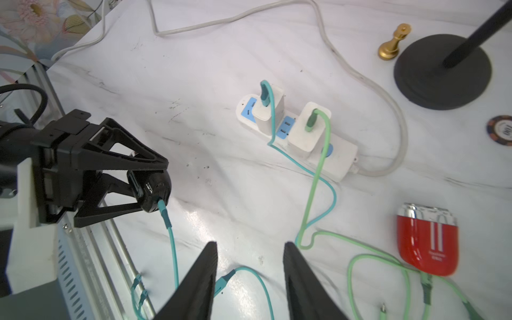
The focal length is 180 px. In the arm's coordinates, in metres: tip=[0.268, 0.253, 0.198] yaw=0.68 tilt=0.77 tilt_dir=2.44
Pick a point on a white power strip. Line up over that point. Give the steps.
White power strip: pixel (342, 157)
Going straight down, the gripper lands at: (273, 226)
Offset right in the picture ≈ 0.099 m
Offset up in the picture ≈ 0.087 m
Picture right, in the arm's axes = (cos(yaw), sin(yaw)) = (cos(0.68), sin(0.68)) = (0.778, 0.629)
Picture up, in the arm's axes = (-sin(yaw), cos(yaw)) = (-0.629, 0.778)
Move = offset right × picture right + offset up × picture up = 0.099 × (0.778, 0.629) + 0.087 × (-0.629, 0.778) = (0.022, 0.130) m
Goal = tip + move = (0.268, 0.253) + (0.022, 0.130) = (0.290, 0.383) m
Length of the move = √(0.022² + 0.130²) = 0.132 m
Already lined up (within 0.02 m)? 0.132 ≥ 0.02, so no
